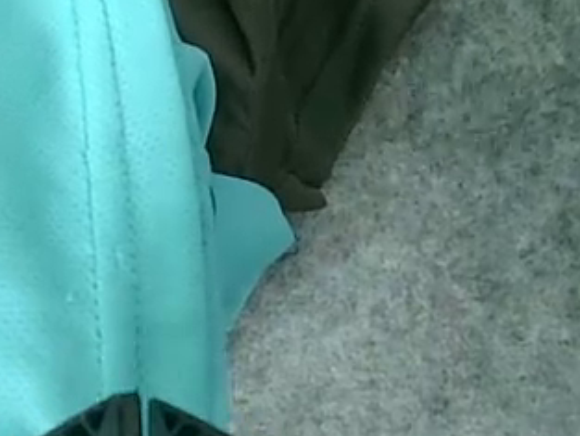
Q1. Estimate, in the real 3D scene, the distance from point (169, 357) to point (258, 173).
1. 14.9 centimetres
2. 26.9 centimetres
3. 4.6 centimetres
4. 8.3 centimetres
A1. 4

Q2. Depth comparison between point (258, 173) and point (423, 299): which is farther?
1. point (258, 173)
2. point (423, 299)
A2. 2

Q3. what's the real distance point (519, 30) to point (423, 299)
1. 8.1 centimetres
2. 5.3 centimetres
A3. 1

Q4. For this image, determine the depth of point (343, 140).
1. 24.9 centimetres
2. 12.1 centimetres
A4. 1

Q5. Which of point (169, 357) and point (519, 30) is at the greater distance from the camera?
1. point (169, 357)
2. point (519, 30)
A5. 2

